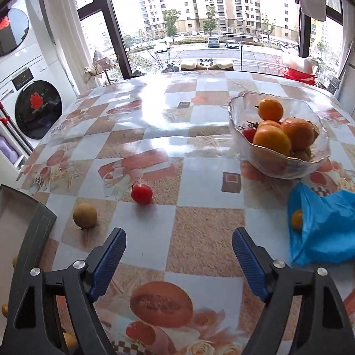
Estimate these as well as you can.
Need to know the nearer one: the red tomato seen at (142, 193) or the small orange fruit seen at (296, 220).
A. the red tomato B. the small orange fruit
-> B
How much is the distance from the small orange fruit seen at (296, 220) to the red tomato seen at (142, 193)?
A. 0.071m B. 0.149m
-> B
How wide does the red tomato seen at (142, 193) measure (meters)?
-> 0.022m
